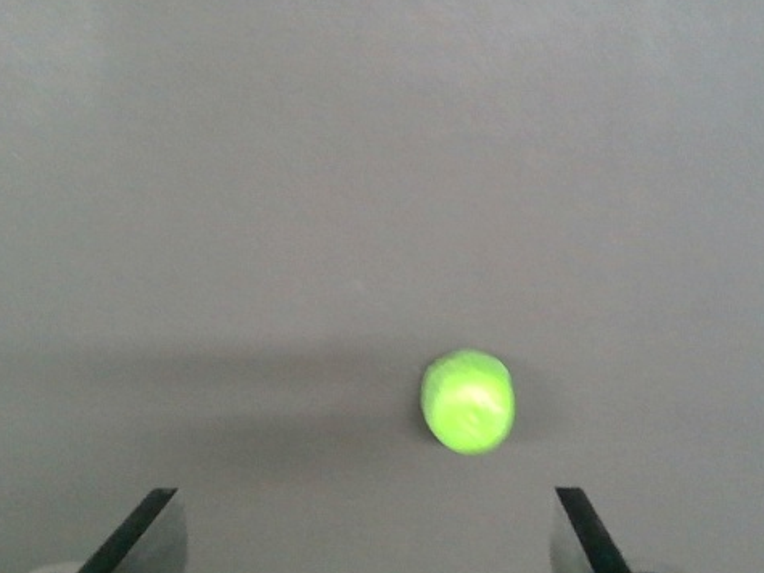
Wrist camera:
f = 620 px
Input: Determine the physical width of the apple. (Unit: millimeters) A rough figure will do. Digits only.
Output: 73
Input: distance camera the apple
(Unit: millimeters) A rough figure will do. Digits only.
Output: 464
